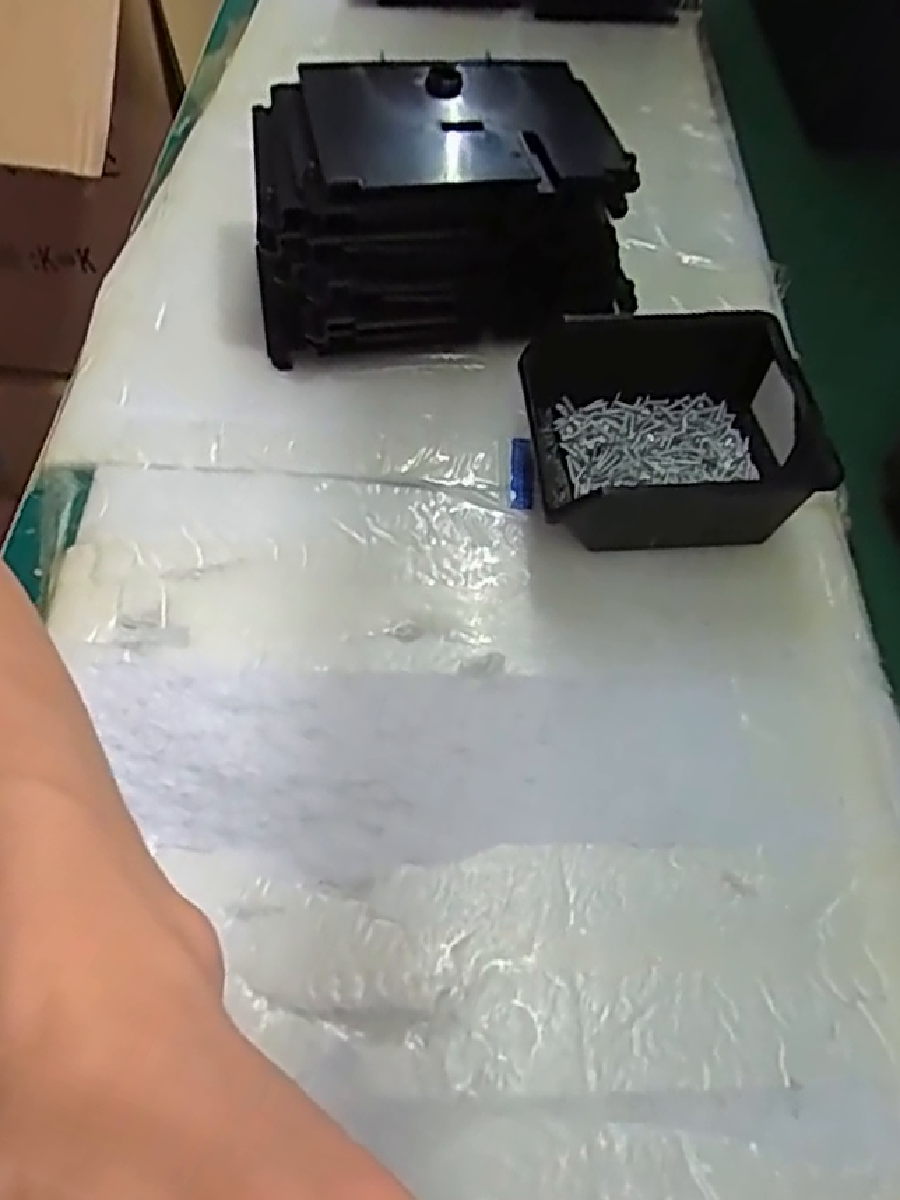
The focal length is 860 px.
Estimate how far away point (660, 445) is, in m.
0.412
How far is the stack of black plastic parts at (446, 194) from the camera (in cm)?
51.3
